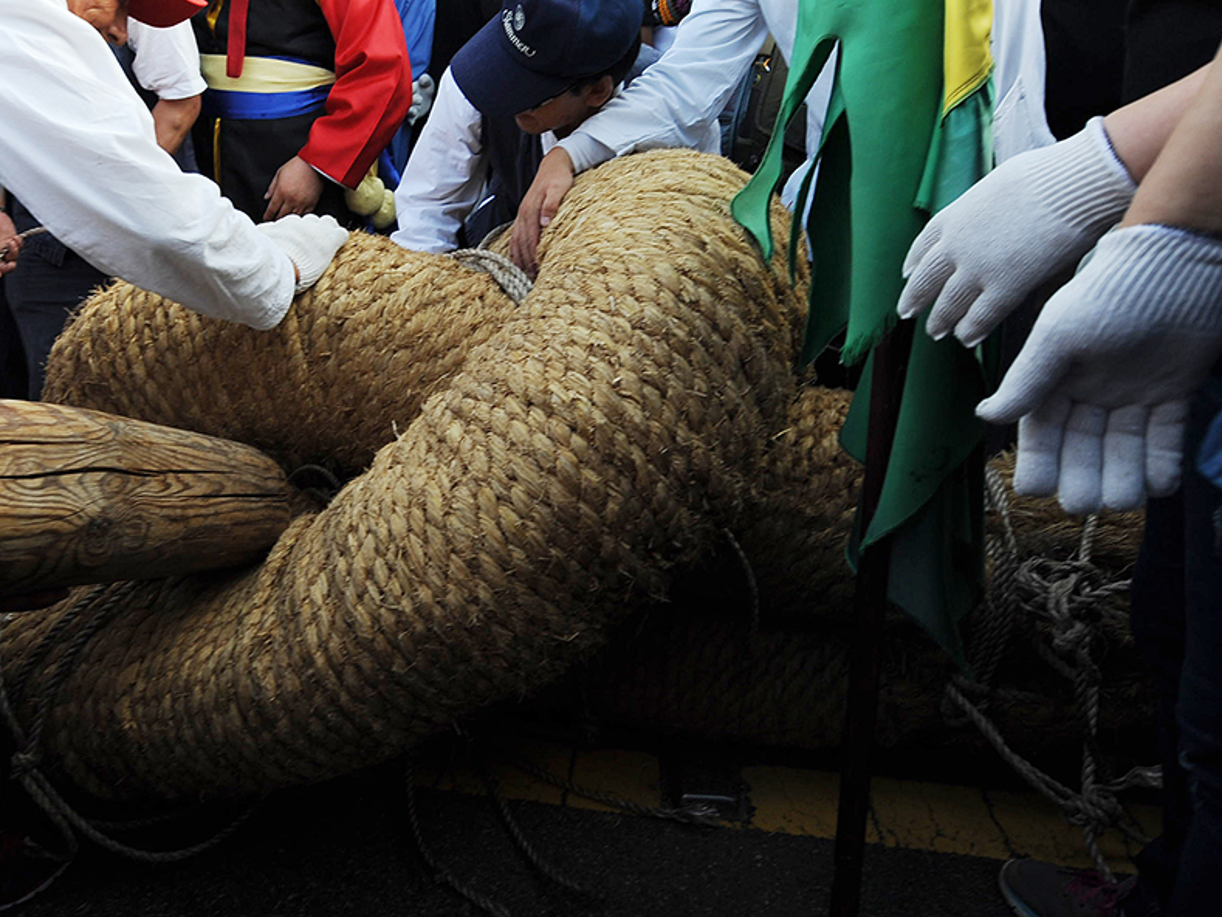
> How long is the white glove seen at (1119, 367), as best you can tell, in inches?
8.7 inches
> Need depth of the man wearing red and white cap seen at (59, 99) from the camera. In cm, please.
163.1 centimeters
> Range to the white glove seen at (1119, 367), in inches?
40.6 inches
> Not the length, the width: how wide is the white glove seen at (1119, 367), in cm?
12.8 centimeters
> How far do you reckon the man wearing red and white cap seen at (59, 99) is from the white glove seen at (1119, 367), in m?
1.165 meters
